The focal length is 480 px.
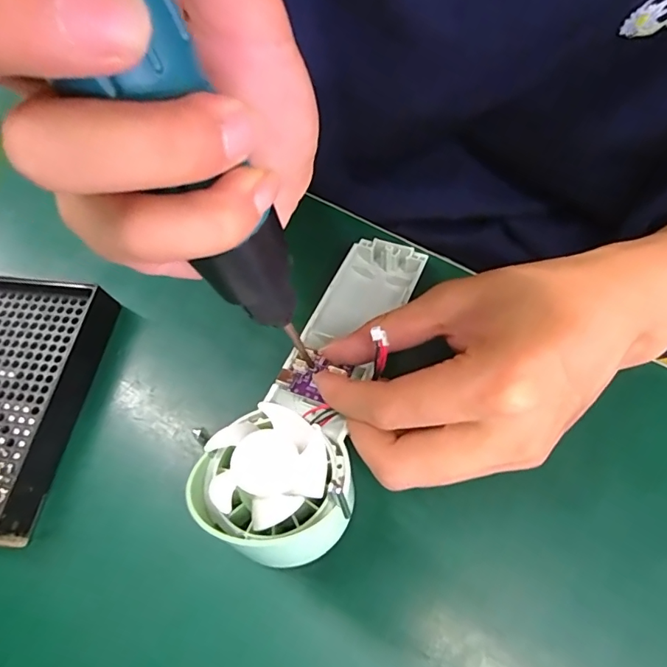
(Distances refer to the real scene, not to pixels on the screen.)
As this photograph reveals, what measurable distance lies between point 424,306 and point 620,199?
185 mm

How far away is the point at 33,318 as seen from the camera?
11.04 inches

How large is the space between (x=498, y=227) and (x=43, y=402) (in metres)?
0.30

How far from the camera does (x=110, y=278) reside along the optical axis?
304 millimetres

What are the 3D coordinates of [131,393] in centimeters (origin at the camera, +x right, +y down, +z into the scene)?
(-11.2, 3.4, 26.4)

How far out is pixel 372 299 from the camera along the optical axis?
0.27 metres

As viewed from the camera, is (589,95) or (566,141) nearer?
(589,95)

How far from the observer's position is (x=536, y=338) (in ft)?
0.54

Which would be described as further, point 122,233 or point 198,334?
point 198,334

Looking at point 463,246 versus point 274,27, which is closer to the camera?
point 274,27

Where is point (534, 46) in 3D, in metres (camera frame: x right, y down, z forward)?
(0.100, -0.141, 0.245)

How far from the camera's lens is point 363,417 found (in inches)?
7.24

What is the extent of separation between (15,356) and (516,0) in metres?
0.31

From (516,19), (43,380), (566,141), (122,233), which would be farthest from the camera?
(566,141)

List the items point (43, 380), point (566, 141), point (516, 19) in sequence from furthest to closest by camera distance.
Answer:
point (566, 141) → point (43, 380) → point (516, 19)

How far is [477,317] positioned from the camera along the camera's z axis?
184 mm

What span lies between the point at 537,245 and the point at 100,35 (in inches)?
12.20

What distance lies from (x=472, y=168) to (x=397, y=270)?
4.23 inches

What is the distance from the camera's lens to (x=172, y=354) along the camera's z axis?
27.1 cm

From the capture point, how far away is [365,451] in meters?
0.19

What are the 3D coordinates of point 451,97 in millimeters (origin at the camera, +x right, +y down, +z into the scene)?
(70, -137, 288)

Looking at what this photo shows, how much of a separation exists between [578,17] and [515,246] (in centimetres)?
14.2

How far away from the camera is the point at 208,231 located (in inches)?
4.85
